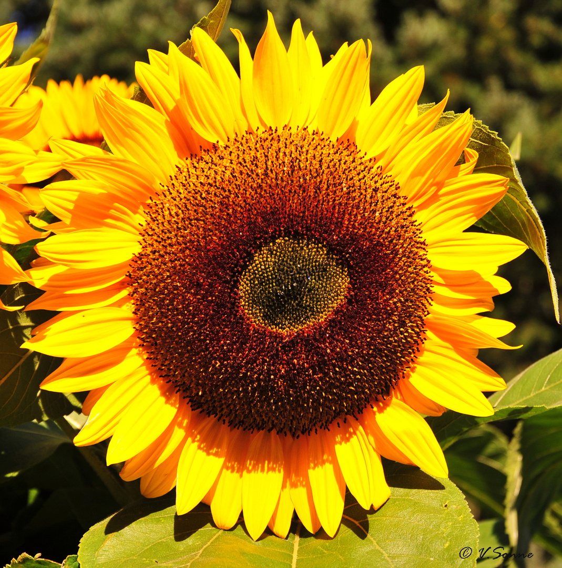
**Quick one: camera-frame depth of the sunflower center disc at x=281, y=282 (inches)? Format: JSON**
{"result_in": 15.1}

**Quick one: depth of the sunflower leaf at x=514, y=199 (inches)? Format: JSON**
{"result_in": 15.6}

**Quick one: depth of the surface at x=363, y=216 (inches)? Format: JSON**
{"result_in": 15.3}

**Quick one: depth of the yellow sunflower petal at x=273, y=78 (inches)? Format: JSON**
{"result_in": 15.1}

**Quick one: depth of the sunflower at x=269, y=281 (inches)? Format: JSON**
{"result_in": 15.1}

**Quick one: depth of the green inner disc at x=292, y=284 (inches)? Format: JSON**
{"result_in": 15.2}

